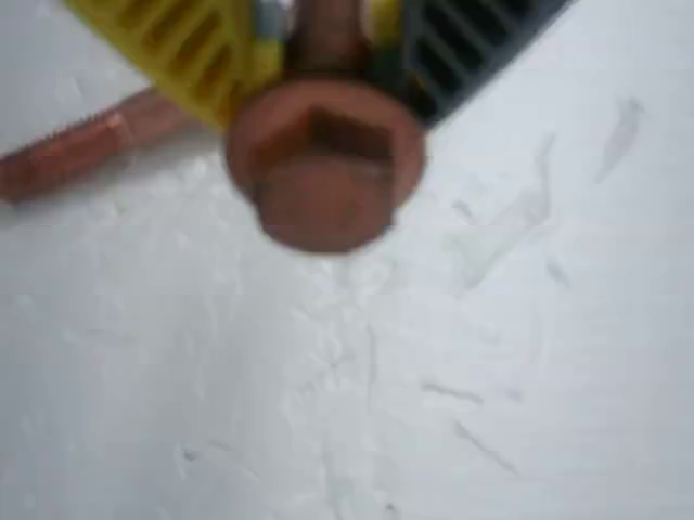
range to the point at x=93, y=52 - 18.2 cm
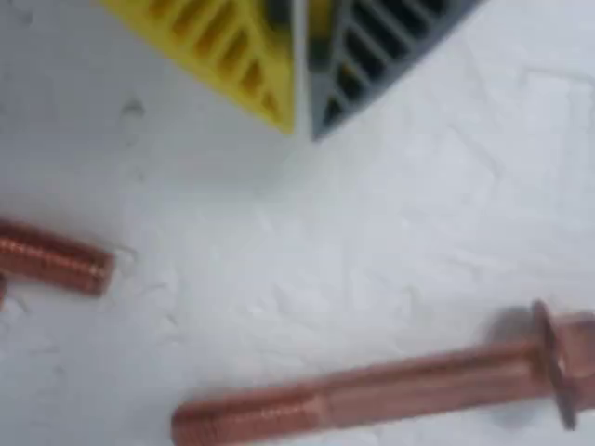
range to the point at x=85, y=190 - 14.0 cm
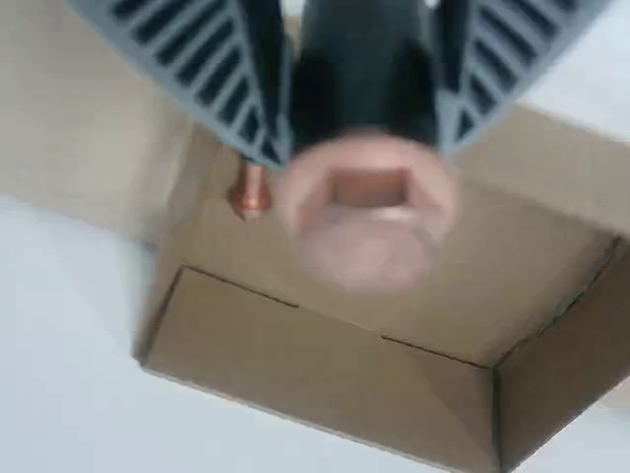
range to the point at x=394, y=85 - 10.2 cm
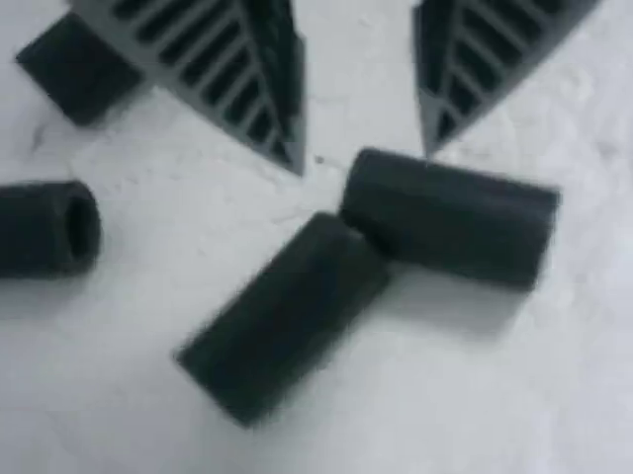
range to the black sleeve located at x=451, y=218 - 15.3 cm
